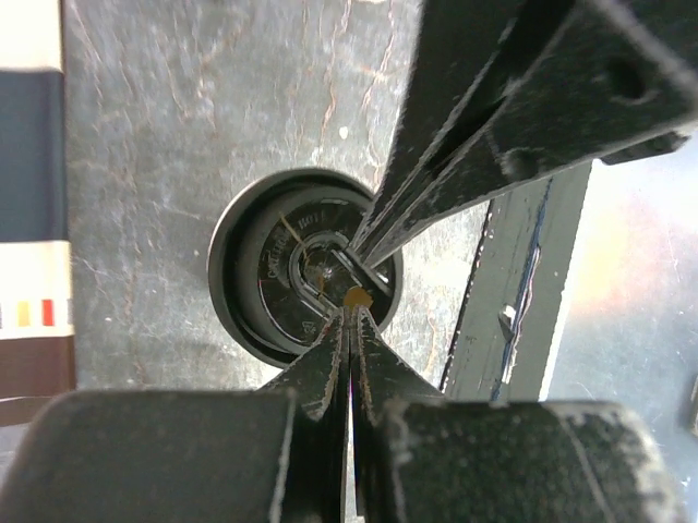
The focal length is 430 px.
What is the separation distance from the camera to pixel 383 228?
13.6 centimetres

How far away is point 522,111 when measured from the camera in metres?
0.079

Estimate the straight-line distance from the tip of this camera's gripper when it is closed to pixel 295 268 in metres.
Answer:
0.033

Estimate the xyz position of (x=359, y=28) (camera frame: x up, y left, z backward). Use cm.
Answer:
(17.7, -0.3, -32.0)

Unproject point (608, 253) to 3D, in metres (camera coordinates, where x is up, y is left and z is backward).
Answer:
(0.011, -0.272, -0.456)

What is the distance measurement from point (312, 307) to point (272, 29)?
0.709 ft

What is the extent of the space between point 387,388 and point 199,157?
23.5cm

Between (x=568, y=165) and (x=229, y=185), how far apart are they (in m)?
0.235

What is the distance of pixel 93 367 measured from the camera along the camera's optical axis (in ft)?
0.806

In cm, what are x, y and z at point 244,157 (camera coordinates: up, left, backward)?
(7.0, 7.3, -28.3)

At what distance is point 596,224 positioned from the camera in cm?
44.6

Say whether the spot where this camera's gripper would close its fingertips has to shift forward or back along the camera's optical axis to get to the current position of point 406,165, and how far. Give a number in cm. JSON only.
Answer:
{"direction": "back", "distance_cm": 3.5}

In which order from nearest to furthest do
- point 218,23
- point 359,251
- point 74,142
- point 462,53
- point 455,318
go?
1. point 462,53
2. point 359,251
3. point 74,142
4. point 218,23
5. point 455,318

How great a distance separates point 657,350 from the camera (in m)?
0.502

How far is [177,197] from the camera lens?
0.869ft

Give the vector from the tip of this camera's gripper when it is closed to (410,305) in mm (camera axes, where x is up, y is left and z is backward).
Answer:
(-16, -46, -196)

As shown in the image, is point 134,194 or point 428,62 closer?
point 428,62

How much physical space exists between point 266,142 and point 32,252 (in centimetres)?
15.0

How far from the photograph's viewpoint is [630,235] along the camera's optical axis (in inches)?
18.72

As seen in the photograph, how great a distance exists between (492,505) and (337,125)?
1.011 ft

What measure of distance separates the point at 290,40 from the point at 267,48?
0.73 inches

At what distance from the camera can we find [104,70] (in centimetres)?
24.5

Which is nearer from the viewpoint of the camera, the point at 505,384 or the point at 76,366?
the point at 76,366

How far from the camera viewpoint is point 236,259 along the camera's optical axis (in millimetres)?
163

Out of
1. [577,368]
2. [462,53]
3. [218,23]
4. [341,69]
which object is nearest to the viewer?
[462,53]

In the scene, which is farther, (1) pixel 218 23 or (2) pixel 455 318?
(2) pixel 455 318

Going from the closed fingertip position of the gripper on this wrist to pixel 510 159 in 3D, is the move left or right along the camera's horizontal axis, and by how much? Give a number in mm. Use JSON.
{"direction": "right", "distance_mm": 35}
